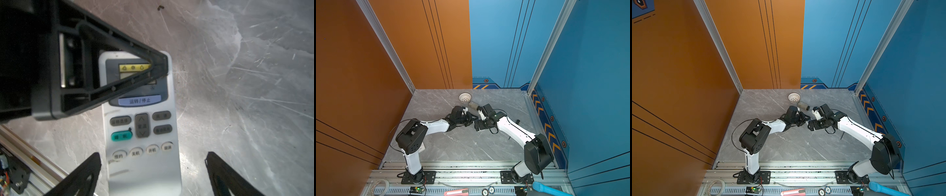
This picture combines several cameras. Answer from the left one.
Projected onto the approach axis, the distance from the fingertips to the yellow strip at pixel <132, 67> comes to 27 millimetres.
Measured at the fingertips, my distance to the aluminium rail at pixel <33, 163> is 405 millimetres.
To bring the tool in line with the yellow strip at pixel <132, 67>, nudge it left.
